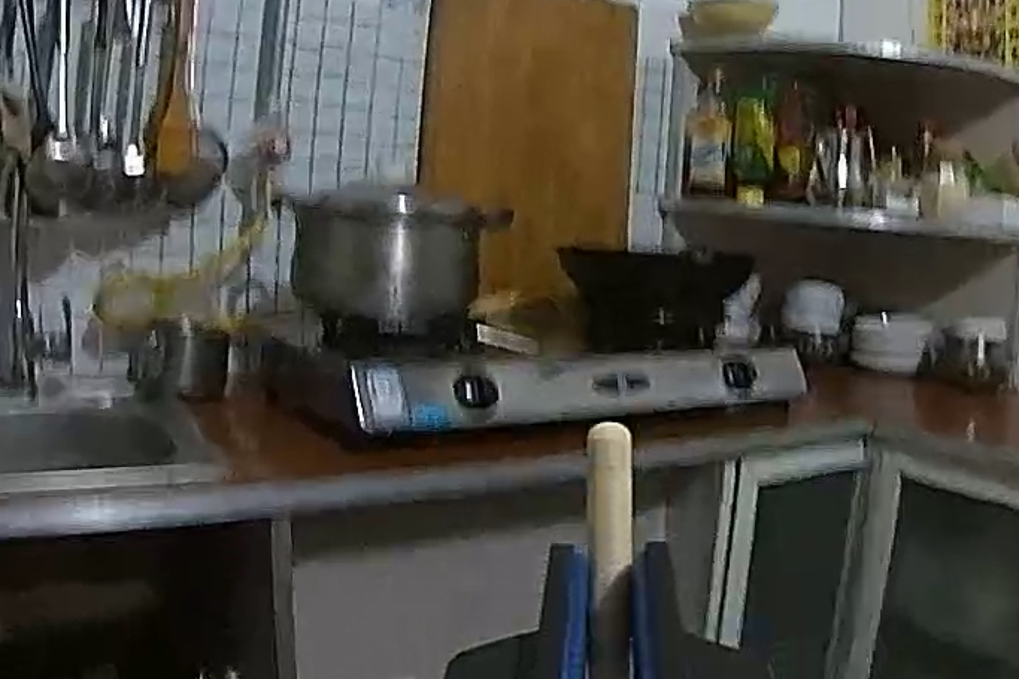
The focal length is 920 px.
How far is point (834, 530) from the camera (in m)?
1.370
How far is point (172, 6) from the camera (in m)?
1.150
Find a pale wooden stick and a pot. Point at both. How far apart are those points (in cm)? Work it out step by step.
Pale wooden stick: at (609, 443), depth ≈ 13.5 cm
Pot: at (394, 255), depth ≈ 109.3 cm
Offset in the image plane ≈ 28.5 cm
Depth offset = 109.3 - 13.5 = 95.8 cm
Straight-line distance = sqrt(offset in the image plane^2 + depth offset^2) = sqrt(28.5^2 + 95.8^2) = 99.9 cm
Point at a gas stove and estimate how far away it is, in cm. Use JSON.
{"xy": [361, 384], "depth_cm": 94.2}
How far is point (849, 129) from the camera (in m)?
1.683
